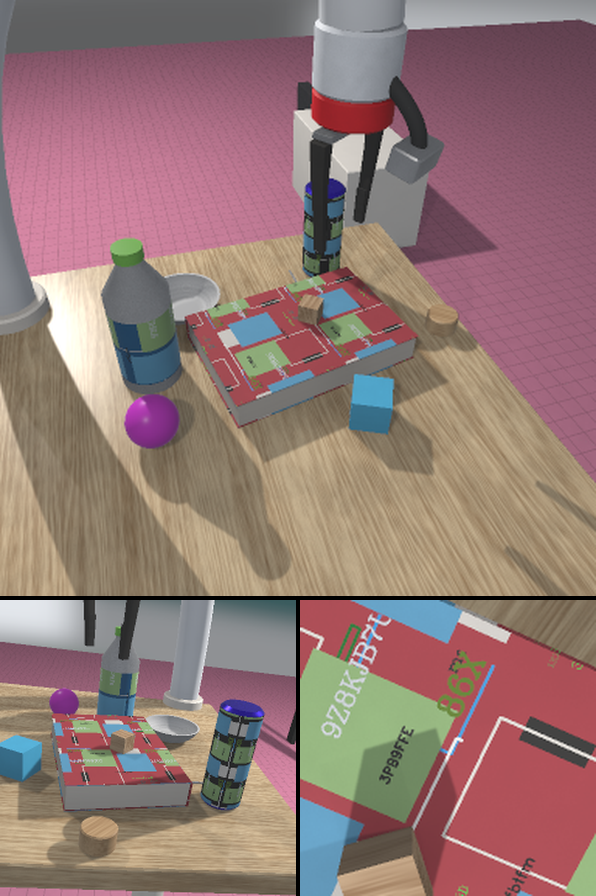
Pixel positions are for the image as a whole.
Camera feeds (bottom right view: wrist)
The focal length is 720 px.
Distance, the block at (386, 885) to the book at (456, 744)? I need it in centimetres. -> ~4.9 cm
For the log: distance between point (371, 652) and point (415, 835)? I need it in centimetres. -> ~6.1 cm
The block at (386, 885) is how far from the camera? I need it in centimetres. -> ~21.5 cm
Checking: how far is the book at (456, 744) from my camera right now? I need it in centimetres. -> ~23.0 cm
